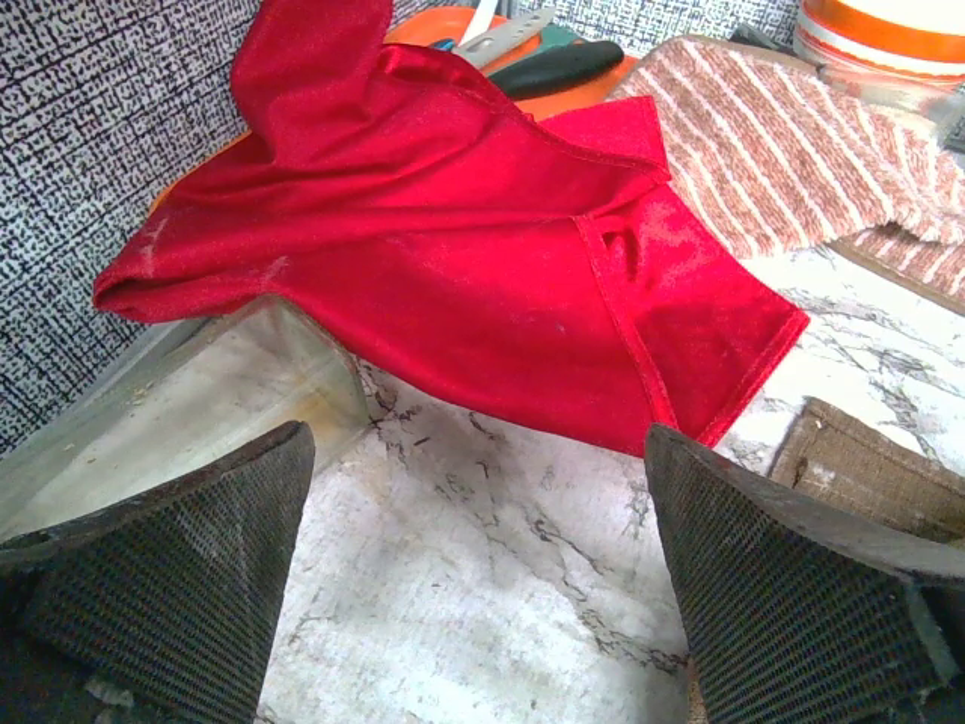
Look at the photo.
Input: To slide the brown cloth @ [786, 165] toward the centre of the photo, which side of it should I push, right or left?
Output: right
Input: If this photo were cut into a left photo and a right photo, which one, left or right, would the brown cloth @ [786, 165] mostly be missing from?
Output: left
